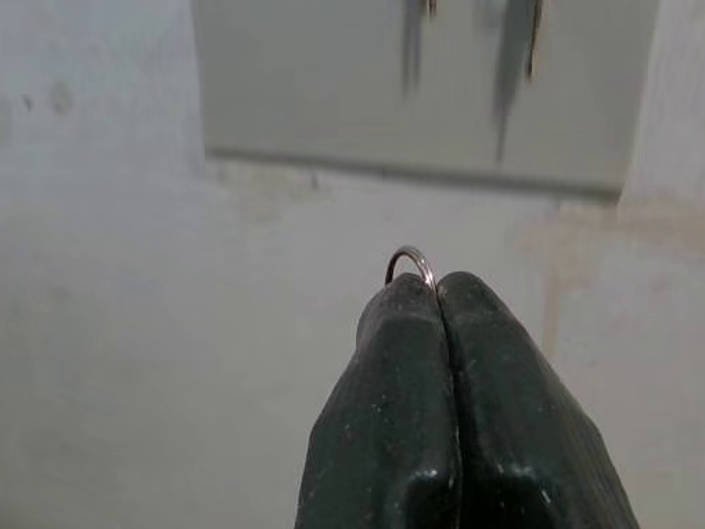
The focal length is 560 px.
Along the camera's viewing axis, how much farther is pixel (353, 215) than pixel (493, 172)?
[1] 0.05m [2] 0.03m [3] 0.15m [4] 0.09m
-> 1
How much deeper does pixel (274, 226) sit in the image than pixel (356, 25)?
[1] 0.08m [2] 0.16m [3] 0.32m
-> 1
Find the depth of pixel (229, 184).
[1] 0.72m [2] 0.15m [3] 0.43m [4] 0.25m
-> 3
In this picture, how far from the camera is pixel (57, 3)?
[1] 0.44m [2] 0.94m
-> 1
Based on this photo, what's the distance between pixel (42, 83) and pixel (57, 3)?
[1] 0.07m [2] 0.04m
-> 1
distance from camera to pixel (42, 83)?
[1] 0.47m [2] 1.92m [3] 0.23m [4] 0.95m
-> 1
